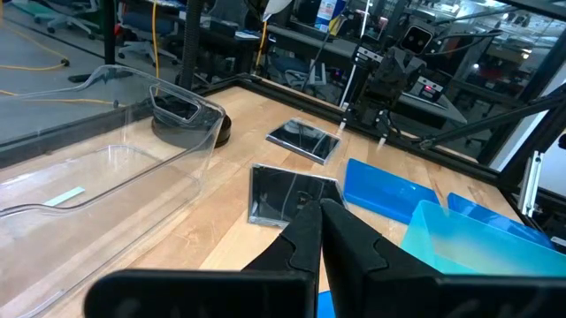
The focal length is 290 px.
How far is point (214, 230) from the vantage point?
321 millimetres

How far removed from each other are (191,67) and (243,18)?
2.803 metres

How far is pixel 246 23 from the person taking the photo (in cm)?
294.8

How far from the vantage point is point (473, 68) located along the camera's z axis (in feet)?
10.840

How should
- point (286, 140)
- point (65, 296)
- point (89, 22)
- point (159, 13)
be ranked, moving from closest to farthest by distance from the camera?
point (65, 296) → point (286, 140) → point (159, 13) → point (89, 22)

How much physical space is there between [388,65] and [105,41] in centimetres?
318.8

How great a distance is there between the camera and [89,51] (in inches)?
131.68

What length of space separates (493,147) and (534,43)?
1132 millimetres

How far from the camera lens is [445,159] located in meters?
0.714

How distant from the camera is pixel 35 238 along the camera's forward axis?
23.0 centimetres

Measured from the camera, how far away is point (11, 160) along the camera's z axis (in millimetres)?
318

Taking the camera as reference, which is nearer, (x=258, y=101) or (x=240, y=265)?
(x=240, y=265)

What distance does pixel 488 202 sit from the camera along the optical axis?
0.604 meters

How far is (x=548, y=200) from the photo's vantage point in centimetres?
65.4

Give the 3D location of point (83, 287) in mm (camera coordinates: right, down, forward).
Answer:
(-162, 101, 227)

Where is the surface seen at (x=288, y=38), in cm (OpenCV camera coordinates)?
(1.3, -47.6, 109.9)

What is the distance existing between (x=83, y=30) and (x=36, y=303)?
16.916ft

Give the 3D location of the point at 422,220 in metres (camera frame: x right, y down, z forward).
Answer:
(0.169, 0.072, 0.351)

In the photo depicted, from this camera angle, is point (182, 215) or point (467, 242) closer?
point (182, 215)

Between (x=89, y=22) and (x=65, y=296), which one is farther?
(x=89, y=22)

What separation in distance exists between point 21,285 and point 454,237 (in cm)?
45.5

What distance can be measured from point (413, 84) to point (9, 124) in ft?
1.944

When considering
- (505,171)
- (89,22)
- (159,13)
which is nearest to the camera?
(505,171)
